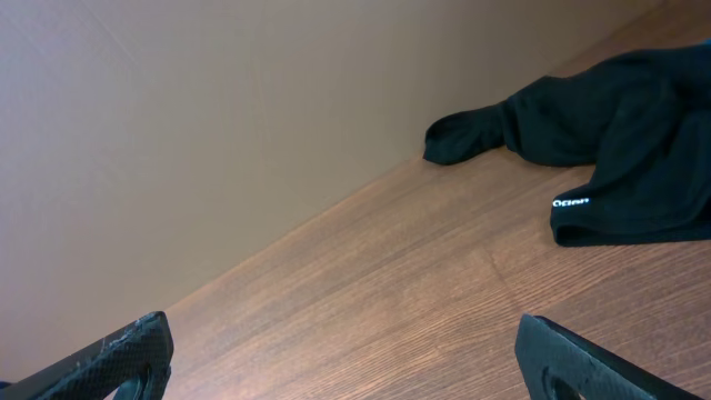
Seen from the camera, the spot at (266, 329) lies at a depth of 46.3 centimeters.
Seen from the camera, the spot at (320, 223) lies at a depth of 61.8 centimeters.
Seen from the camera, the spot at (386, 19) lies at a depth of 51.8 centimeters.
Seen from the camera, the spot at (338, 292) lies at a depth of 43.9 centimeters.
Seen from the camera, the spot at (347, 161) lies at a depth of 61.2 centimeters.
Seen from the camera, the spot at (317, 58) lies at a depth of 53.1 centimeters.
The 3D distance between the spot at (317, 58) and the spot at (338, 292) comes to 33.6 centimeters.
